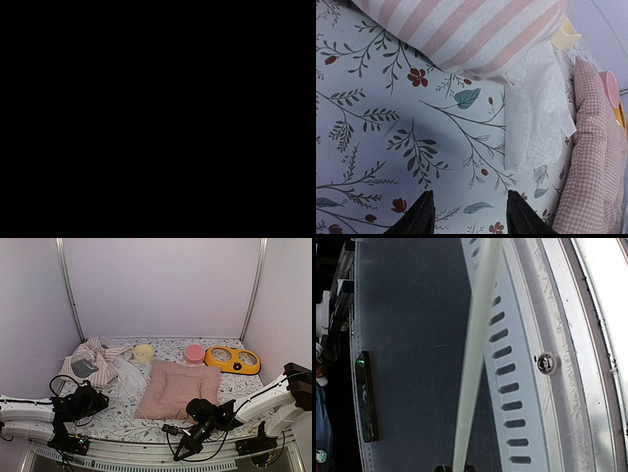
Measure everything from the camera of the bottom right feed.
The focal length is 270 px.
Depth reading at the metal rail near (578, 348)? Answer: 4.9 in.
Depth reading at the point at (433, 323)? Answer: 9.3 in.
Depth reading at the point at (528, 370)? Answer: 5.9 in.
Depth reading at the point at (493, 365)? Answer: 6.8 in.
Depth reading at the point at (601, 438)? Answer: 4.4 in.
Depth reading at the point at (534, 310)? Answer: 5.7 in.
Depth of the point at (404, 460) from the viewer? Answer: 11.8 in.
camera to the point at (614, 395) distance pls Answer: 4.3 in.
